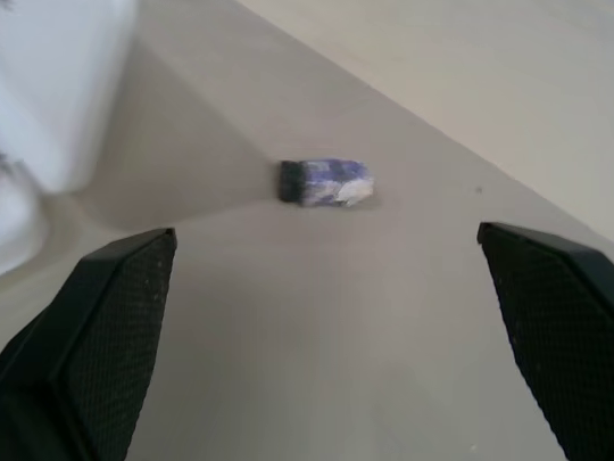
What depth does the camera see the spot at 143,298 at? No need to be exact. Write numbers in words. three inches
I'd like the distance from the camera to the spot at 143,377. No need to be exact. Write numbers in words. three inches
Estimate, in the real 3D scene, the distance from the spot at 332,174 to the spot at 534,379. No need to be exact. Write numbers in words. six inches
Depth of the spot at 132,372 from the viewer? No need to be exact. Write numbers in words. three inches
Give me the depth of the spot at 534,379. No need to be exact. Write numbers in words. three inches
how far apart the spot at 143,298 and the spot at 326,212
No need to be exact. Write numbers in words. five inches
